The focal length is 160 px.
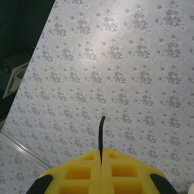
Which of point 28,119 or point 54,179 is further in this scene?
point 28,119

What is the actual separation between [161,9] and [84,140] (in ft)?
1.980

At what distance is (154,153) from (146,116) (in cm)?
19.0

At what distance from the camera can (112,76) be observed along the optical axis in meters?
0.557

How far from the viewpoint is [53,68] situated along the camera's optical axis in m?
0.617

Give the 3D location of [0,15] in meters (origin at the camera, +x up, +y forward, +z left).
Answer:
(1.512, 2.912, 1.772)

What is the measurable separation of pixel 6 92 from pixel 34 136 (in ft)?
9.527

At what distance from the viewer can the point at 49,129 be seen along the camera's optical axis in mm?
796

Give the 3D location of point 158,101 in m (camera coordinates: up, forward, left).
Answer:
(-0.016, 0.546, -0.215)

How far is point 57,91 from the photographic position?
2.182 ft

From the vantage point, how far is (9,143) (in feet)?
3.000

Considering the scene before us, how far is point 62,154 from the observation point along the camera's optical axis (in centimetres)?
86.2

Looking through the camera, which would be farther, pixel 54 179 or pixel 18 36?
pixel 18 36

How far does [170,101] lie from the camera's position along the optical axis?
1.744ft

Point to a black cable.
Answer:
(101,131)

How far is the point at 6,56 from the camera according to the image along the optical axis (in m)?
3.304

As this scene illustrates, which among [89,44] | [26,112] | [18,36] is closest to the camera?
[89,44]

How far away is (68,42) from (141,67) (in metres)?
0.264
